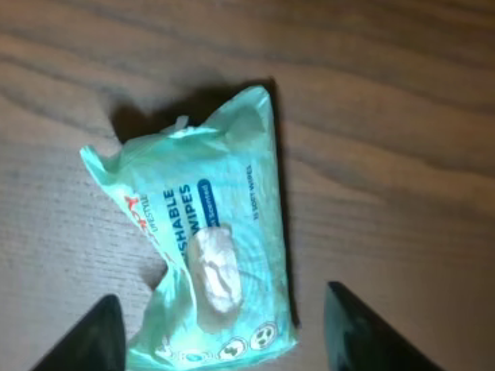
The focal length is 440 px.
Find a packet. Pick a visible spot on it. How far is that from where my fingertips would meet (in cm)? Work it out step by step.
Where the fingertips would meet: pixel (211, 325), depth ≈ 9.5 cm
Packet: pixel (190, 176), depth ≈ 15.5 cm
Forward = object depth − fingertip depth = 15.5 − 9.5 = 6.0 cm
Right of the fingertips ≈ -0.7 cm
Down from the fingertips ≈ -3.1 cm
Total distance = √(forward² + right² + down²) = √(6.0² + (-0.7)² + (-3.1)²) = 6.8 cm
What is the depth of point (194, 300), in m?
0.162
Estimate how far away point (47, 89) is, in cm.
18.1
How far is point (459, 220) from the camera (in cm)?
18.8
